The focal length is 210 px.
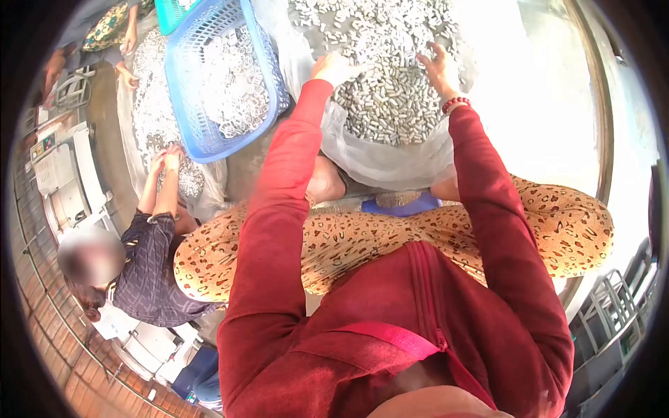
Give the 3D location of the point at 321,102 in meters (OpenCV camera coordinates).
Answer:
(-0.029, -0.177, 0.310)

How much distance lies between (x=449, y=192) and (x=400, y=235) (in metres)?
0.160

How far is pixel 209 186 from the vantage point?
0.651m

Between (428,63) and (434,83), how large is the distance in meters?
0.047

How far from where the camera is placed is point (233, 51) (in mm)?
435

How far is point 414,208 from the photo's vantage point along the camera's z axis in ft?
1.638

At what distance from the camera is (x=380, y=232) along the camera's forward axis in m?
0.400

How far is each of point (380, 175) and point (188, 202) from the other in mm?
850

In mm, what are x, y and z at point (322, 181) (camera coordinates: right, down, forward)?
(-38, -72, 484)

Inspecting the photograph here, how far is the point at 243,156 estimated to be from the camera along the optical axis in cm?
66.8

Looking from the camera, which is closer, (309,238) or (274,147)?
(274,147)

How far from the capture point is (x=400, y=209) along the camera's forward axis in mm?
518

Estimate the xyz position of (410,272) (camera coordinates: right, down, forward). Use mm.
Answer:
(79, 66, 223)

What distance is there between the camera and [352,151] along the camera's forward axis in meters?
0.460

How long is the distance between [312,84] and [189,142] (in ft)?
1.396

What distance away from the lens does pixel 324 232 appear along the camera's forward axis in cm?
39.5

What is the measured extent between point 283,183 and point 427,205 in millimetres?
358

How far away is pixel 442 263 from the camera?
21.4cm

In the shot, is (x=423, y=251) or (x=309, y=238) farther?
(x=309, y=238)

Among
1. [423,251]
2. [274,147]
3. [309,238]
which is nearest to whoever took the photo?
[423,251]

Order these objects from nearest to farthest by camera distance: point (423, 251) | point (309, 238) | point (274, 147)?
point (423, 251) → point (274, 147) → point (309, 238)

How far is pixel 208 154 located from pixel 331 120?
0.354 metres
